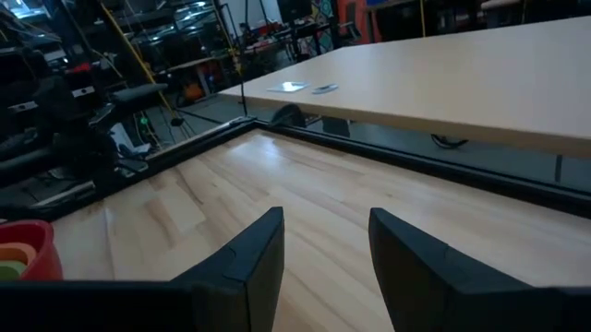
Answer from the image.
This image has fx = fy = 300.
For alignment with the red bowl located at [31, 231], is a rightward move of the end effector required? no
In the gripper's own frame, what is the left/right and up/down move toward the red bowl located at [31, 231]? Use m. left 0.270 and down 0.106
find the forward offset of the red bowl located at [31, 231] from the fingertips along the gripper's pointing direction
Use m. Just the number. 0.154
